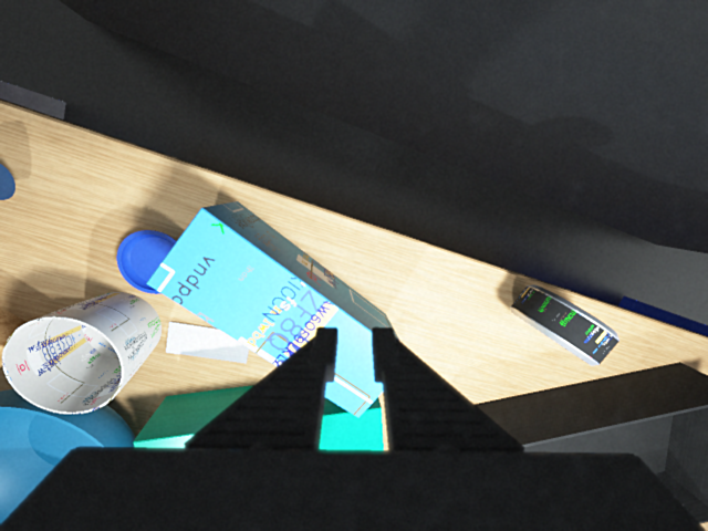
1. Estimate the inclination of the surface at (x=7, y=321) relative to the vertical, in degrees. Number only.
0
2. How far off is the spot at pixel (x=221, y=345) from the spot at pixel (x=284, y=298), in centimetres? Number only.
13.8
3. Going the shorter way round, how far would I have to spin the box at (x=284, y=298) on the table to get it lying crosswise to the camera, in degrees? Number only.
40
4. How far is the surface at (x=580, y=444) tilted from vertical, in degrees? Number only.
90
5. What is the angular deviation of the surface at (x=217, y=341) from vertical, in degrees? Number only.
90
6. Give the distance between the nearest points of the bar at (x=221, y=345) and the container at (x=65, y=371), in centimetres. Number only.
0.7
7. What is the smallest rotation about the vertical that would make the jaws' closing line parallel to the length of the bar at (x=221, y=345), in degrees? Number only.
13
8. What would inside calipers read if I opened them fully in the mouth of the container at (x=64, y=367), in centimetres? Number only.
7.7
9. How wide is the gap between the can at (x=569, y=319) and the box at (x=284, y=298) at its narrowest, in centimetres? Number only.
11.9
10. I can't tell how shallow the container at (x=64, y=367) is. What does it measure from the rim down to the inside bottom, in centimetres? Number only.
6.7
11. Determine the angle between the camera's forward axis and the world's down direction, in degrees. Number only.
15
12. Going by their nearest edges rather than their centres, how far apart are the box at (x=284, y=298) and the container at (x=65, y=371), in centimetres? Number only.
6.2
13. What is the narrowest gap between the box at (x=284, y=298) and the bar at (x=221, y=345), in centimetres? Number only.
3.6
